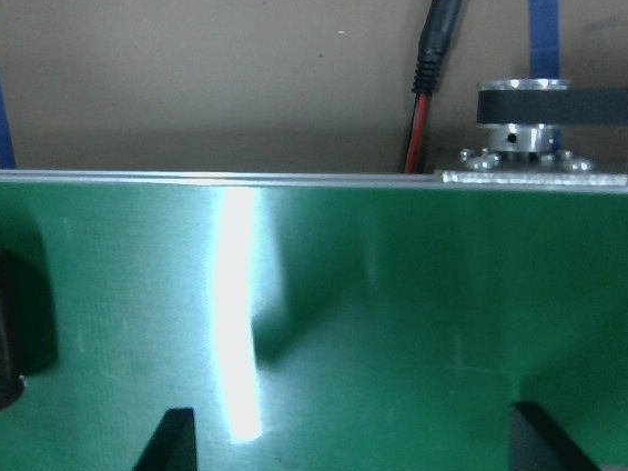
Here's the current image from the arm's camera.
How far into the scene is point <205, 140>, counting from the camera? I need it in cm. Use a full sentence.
In this image, the depth of point <205, 140> is roughly 22.4 centimeters.

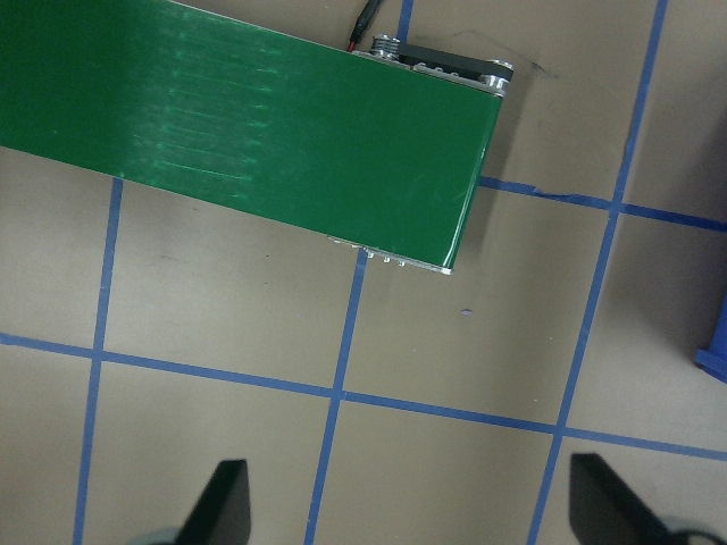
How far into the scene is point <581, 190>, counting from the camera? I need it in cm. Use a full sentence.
In this image, the depth of point <581, 190> is roughly 52.2 centimeters.

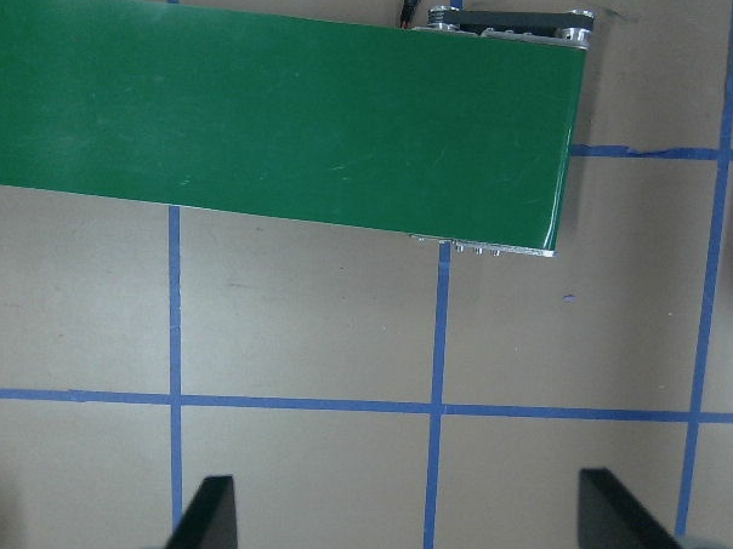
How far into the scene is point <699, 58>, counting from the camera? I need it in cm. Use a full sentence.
In this image, the depth of point <699, 58> is roughly 48.1 centimeters.

